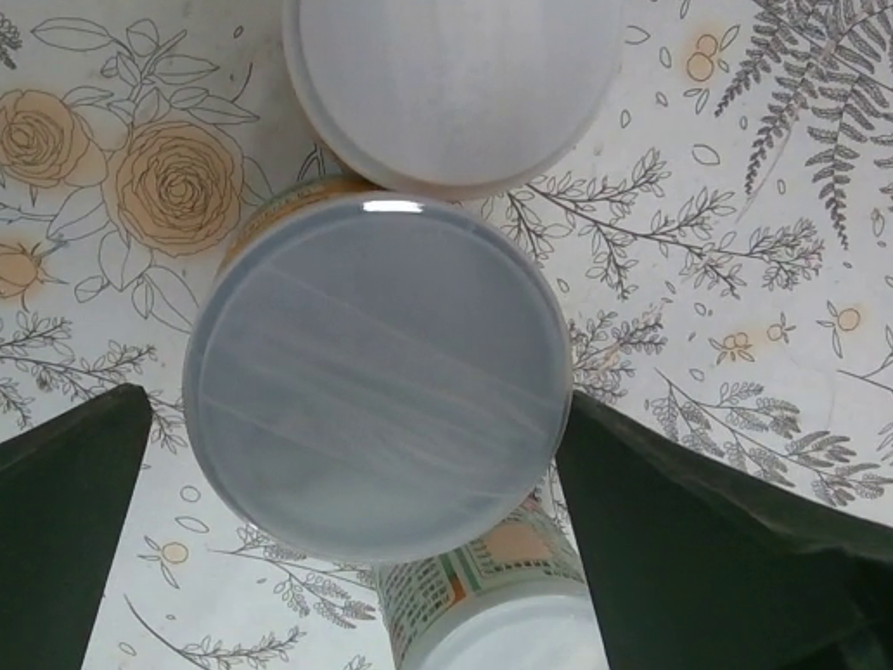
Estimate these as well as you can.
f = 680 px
Centering the tool tip on the white-lidded jar at 452,28 calls for a sideways translation of 21 mm right.
The forward offset of the white-lidded jar at 452,28 from the gripper's fingertips along the approach axis is 38 mm.
